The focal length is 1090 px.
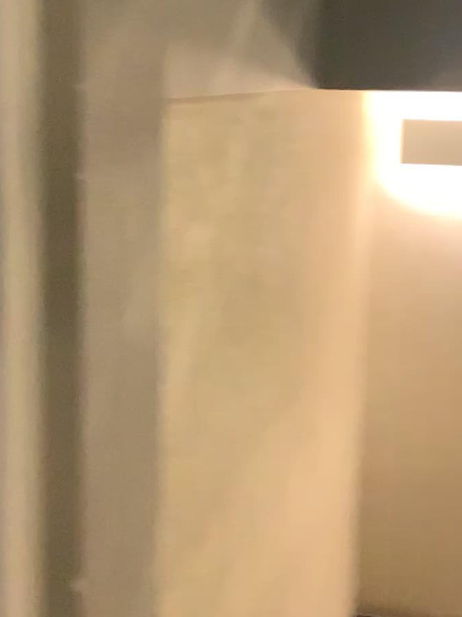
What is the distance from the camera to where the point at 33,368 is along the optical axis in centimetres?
177

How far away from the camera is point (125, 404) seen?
1.98m

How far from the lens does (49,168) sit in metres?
1.73

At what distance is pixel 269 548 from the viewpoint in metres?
3.30

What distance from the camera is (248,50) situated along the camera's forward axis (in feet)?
8.56

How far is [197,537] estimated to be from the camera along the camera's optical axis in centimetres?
263

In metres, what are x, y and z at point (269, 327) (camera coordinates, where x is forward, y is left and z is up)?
(3.21, -0.11, -0.05)

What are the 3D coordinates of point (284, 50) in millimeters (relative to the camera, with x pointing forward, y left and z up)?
(2974, -148, 711)

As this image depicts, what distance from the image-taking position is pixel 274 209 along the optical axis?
326cm

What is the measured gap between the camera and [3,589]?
1.81m

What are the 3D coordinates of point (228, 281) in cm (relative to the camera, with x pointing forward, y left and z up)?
(279, 1, 7)

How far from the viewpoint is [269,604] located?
333cm
